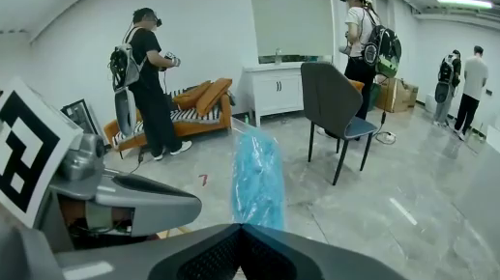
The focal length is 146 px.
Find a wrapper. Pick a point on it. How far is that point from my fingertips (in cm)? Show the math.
Where the fingertips would meet: at (233, 221), depth ~ 10.7 cm
Wrapper: at (257, 179), depth ~ 12.7 cm
Forward = object depth - fingertip depth = 12.7 - 10.7 = 2.0 cm
Right of the fingertips ~ 2.0 cm
Down from the fingertips ~ -2.9 cm
Total distance = sqrt(forward**2 + right**2 + down**2) = sqrt(2.0**2 + 2.0**2 + (-2.9)**2) = 4.1 cm
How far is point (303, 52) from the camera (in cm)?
209.6
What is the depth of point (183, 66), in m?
1.829
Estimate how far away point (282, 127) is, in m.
1.884
